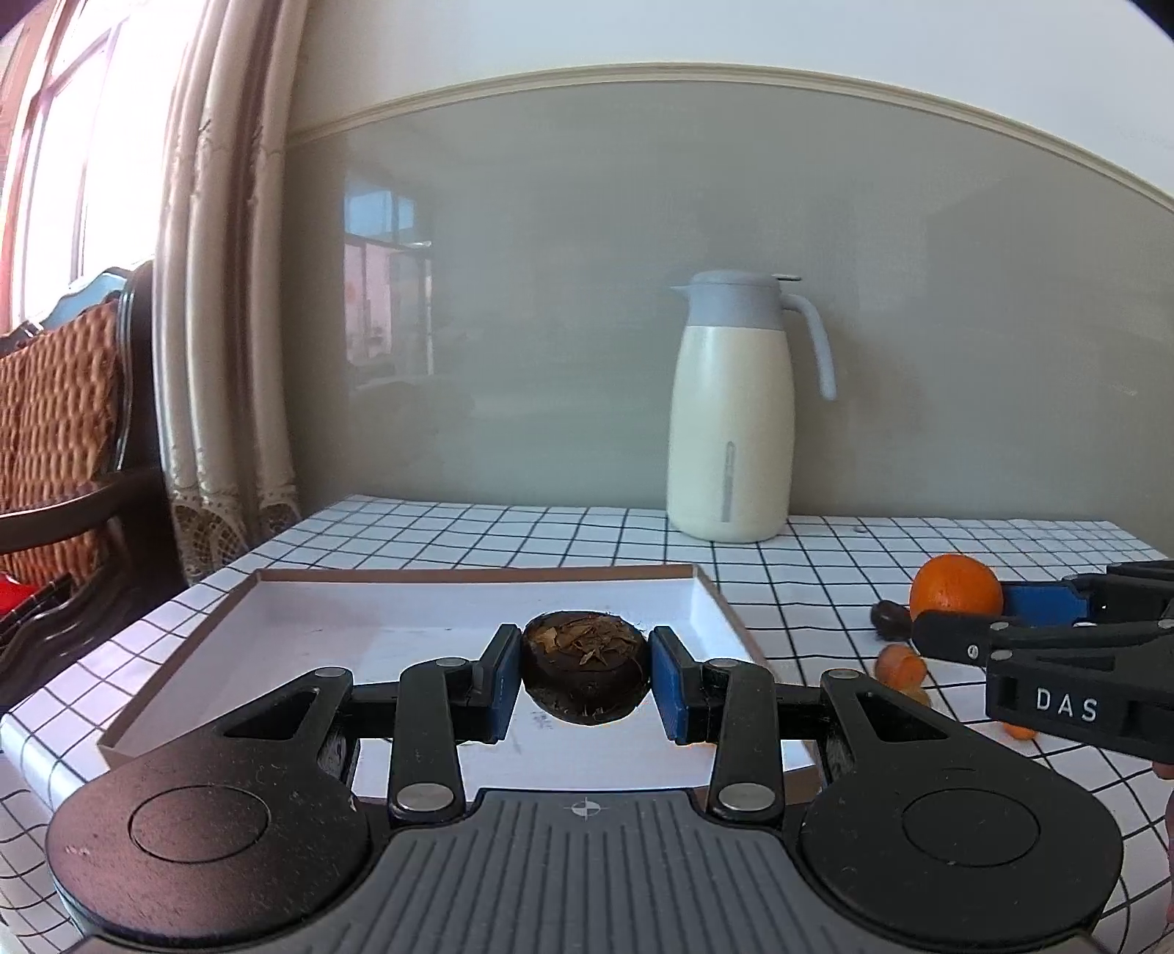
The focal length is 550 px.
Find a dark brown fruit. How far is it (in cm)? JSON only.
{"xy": [585, 664], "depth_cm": 13.4}
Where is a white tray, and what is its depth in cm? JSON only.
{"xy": [283, 624], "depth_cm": 36.1}
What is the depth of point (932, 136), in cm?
47.6
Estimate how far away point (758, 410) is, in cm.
50.4
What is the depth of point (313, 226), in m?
0.633
